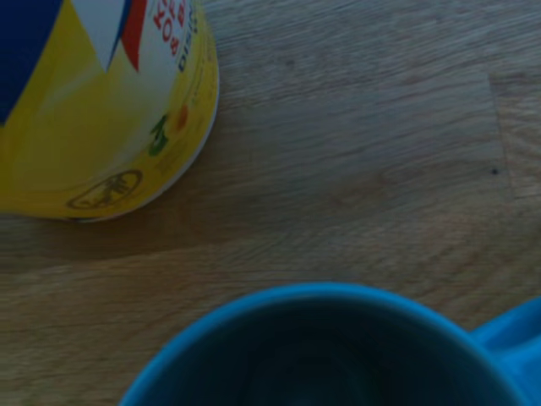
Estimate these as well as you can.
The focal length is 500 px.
Q: Could you tell me how far apart the point at (510, 28) and the point at (35, 348) really are?
A: approx. 203 mm
Q: What distance is there between the point at (510, 155) and the point at (270, 136)?
A: approx. 85 mm
Q: I want to know how far the point at (510, 28) is from the camera.
A: approx. 184 mm
Q: From where the camera stands, is the point at (65, 50) or the point at (375, 156) closer?
A: the point at (65, 50)
Q: Please tell me the depth of the point at (510, 155) as seen from the camera.
A: approx. 179 mm
Q: The point at (35, 348) is how far from the camera?
A: approx. 179 mm
Q: The point at (270, 136) is less than 100 mm from camera, true? True or false?
A: false
